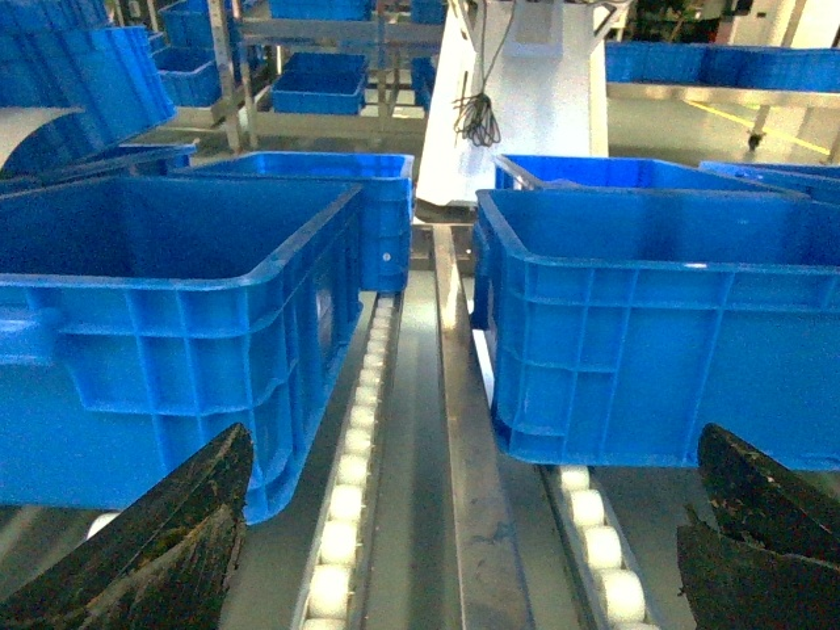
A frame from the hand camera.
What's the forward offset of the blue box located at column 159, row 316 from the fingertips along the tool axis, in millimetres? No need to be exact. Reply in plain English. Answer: 162 mm in the pointing direction.
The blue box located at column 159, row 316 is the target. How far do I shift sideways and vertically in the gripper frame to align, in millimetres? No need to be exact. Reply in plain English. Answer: Shift 148 mm to the left and 64 mm down.
